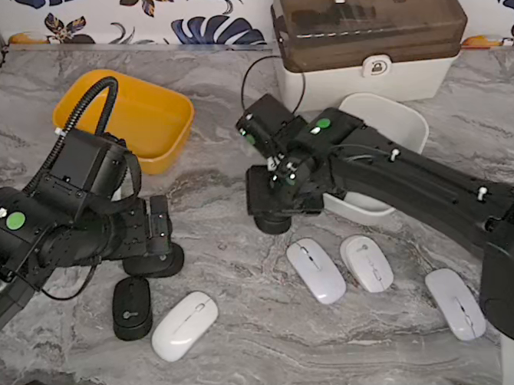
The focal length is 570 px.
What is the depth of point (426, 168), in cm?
56.6
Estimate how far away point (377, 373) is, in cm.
82.8
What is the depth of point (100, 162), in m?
0.552
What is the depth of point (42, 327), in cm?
86.9
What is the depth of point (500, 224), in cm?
50.1
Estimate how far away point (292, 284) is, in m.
0.907
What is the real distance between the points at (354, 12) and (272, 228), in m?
0.394
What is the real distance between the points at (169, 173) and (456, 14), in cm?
58.4
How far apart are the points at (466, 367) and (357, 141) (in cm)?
45.2
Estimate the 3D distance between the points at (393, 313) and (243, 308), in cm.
22.9
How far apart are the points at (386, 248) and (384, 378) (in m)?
0.200
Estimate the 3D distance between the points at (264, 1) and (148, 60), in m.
0.277
